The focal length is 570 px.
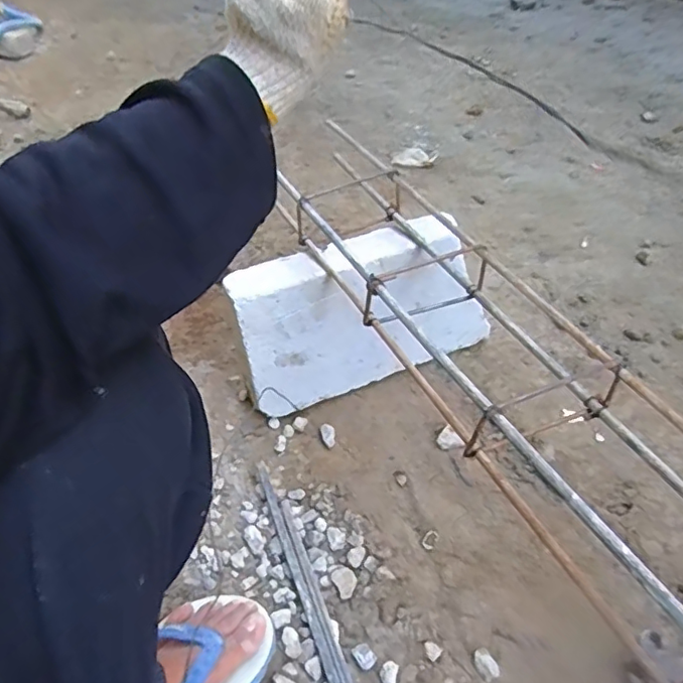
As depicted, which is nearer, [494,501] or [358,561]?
[358,561]

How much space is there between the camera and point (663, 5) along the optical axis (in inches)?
77.82

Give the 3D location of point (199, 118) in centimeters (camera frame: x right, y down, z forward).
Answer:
(-7.8, -12.3, 31.4)

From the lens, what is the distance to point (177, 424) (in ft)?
1.19

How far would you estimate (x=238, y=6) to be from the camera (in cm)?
31.1

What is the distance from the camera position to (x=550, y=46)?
1764mm

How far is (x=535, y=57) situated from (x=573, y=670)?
5.450 ft

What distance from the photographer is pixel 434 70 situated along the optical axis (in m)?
1.73

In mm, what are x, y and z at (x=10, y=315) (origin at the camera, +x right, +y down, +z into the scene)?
(-151, -12, 260)

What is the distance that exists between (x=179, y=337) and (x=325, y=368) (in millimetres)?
309

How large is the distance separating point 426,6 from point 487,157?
43.68 inches

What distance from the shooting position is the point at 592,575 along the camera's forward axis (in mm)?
621

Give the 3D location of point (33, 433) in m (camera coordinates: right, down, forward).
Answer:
(-0.159, 0.048, 0.295)

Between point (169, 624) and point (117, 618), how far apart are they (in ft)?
0.80

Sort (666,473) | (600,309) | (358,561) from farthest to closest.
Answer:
(600,309) → (358,561) → (666,473)

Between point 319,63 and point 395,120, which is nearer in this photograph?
point 319,63

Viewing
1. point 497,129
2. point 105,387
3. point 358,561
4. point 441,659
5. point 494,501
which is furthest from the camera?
point 497,129

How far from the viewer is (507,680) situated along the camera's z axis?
0.56m

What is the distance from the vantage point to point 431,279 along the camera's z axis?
75.2 cm

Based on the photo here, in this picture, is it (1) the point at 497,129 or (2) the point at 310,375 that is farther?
(1) the point at 497,129

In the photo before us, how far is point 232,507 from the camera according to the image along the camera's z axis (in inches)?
26.86

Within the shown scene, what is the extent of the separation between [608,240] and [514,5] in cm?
144.0

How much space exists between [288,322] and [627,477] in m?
0.46
